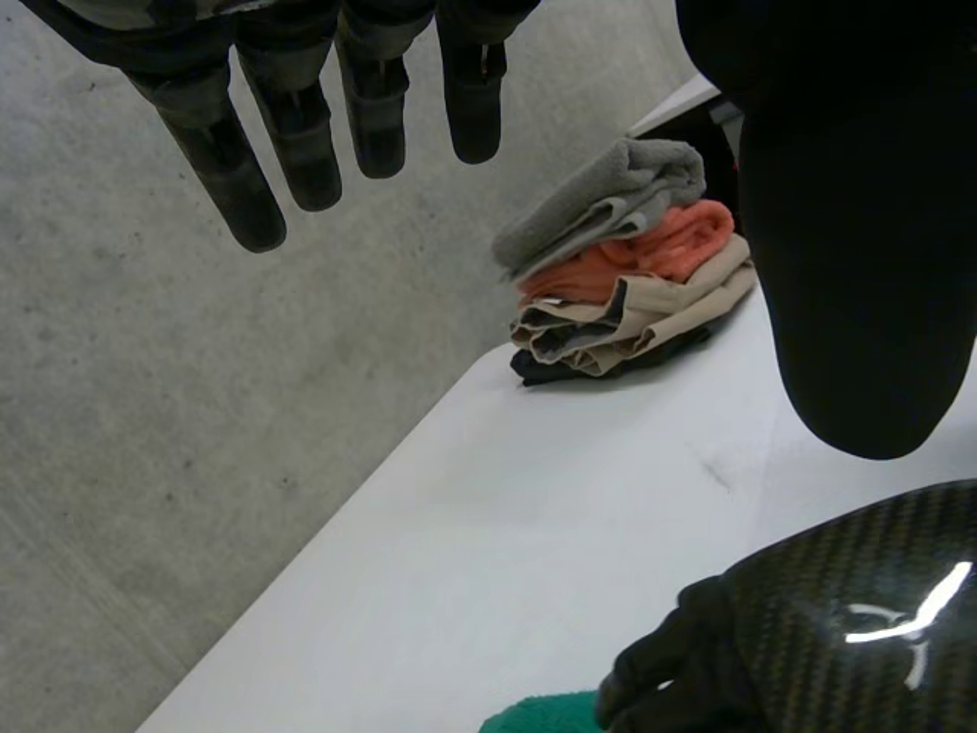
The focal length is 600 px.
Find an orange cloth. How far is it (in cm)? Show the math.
Position in the image: (690, 235)
Endpoints: (565, 298), (732, 219)
Apparent size = sqrt((732 - 565)^2 + (298 - 219)^2) = 185 px
Real size: about 20.0 cm
Distance from the camera = focal length * real size / apparent size = 600 * 20.0 / 185 = 64.9 cm
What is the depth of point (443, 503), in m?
0.633
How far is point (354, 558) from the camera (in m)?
0.630
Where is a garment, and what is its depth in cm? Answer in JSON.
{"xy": [535, 373], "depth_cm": 74.4}
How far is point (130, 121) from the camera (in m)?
0.683
